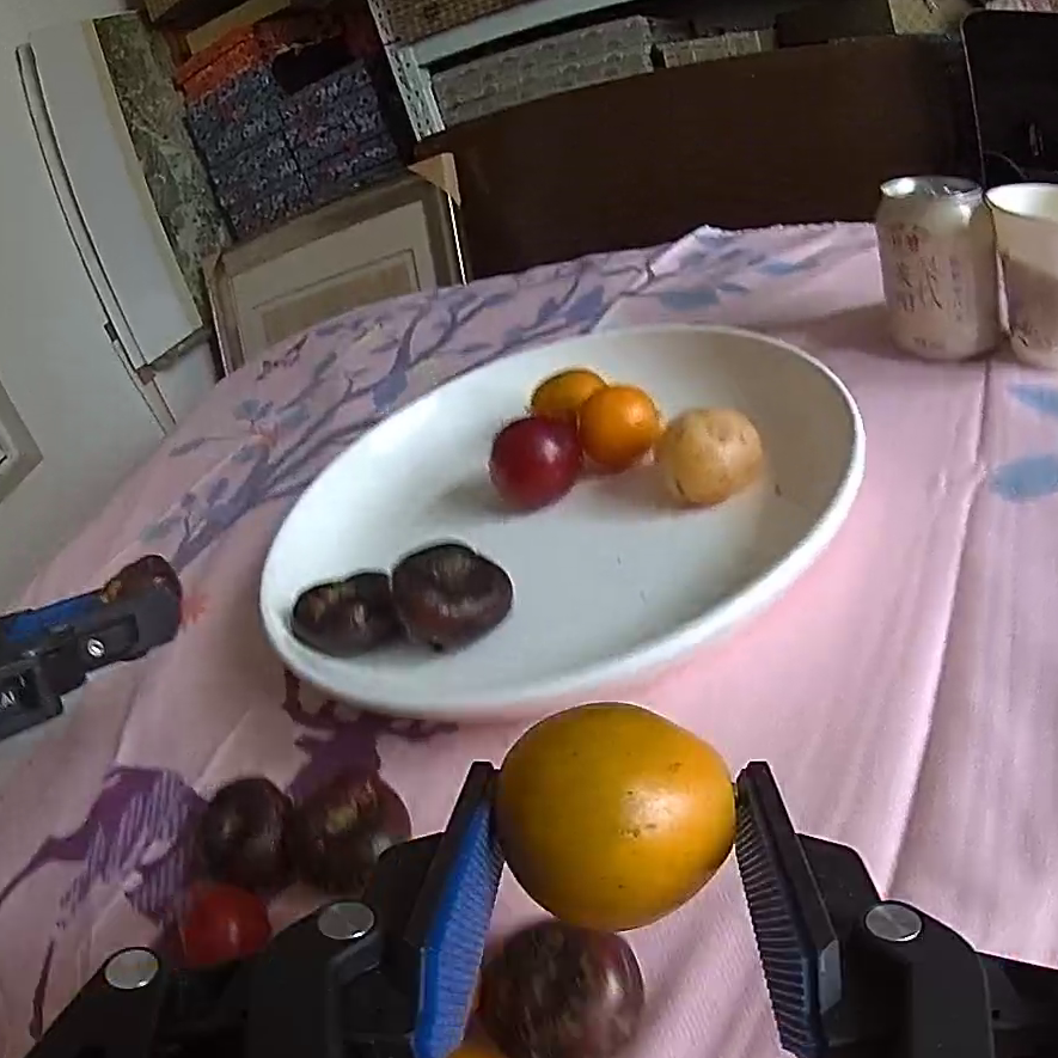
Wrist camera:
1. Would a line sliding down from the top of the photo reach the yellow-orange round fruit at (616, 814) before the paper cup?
no
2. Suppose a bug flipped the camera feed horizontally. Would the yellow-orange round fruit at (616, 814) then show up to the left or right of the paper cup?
right
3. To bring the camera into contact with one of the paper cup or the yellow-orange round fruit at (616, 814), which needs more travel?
the paper cup
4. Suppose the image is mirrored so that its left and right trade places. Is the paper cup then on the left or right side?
left
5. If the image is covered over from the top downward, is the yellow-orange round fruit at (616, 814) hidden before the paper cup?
no
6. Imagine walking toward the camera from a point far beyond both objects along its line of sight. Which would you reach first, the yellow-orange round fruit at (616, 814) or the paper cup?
the paper cup
